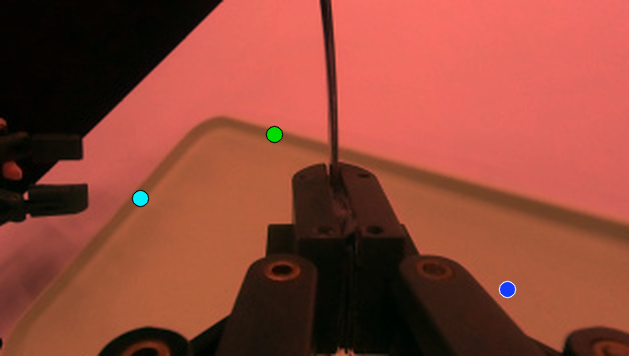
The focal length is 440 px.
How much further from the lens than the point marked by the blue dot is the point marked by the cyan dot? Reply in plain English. Measured from the camera, the point marked by the cyan dot sits behind the point marked by the blue dot by 17 centimeters.
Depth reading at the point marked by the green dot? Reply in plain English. The camera sees the point marked by the green dot at a depth of 36 centimeters.
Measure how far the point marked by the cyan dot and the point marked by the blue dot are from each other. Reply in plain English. The point marked by the cyan dot and the point marked by the blue dot sit about 30 centimeters from each other.
